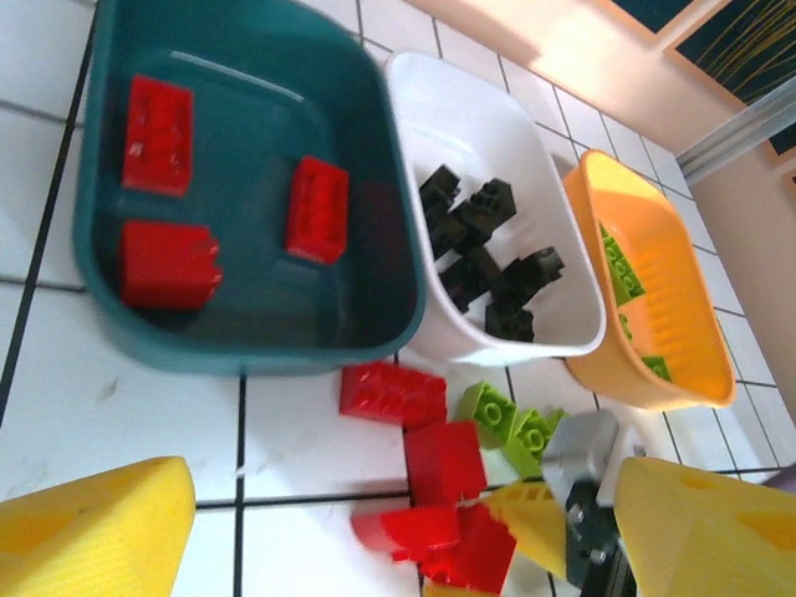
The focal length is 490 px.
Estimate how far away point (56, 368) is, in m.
0.22
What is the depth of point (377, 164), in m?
0.32
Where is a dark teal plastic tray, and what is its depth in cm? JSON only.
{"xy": [286, 87], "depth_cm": 35.6}
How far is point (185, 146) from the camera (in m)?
0.27
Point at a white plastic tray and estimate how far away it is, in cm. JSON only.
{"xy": [460, 123], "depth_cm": 43.8}
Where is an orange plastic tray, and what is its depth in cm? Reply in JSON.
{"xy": [673, 320], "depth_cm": 48.7}
